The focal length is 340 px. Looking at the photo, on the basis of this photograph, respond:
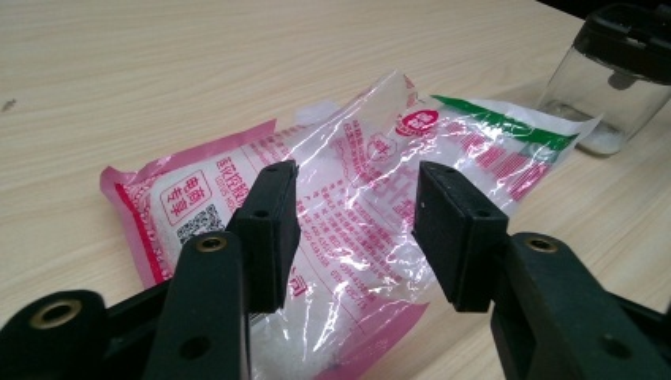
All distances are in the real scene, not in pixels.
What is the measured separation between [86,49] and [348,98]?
0.238m

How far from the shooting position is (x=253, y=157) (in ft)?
0.561

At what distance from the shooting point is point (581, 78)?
9.90 inches

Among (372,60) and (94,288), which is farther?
(372,60)

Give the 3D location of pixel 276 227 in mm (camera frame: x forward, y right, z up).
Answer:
(76, -13, -8)

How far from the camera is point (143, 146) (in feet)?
0.746

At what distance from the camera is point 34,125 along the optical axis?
0.229 metres

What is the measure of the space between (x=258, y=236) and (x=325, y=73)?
0.888 feet

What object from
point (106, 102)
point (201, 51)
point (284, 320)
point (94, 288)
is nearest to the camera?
point (284, 320)

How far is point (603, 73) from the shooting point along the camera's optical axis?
0.240 metres

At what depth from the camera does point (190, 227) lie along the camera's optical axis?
15.3 cm

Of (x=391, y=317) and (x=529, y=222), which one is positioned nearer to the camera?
(x=391, y=317)

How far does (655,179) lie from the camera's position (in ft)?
0.869

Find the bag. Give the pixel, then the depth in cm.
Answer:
(348,214), 16.4 cm

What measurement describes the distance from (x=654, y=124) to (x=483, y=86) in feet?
0.535

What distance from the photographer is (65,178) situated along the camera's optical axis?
202mm

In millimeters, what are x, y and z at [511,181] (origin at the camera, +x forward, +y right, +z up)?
(168, 87, 4)

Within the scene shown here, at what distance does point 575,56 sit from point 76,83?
1.252 feet
